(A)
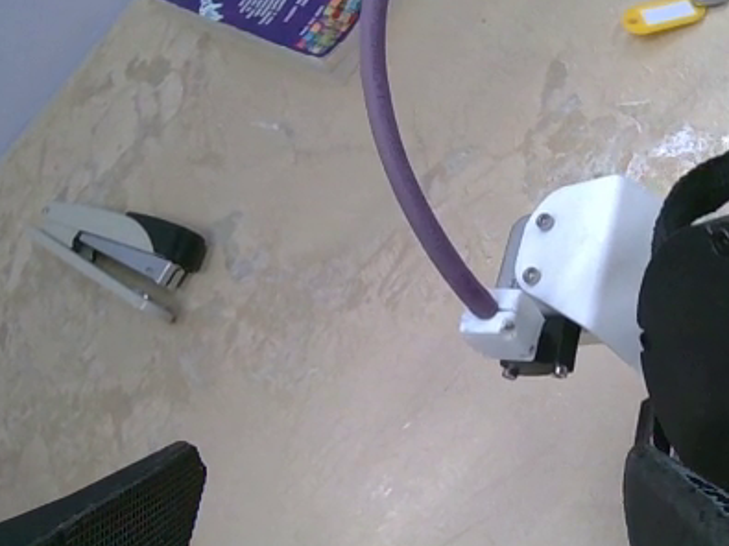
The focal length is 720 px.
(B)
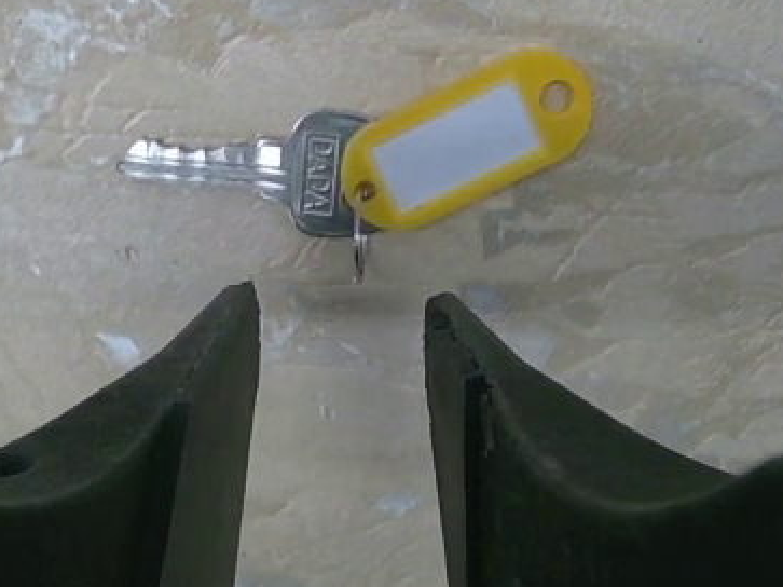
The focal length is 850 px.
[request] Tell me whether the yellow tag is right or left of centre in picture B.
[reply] Right
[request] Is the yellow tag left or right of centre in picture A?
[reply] Right
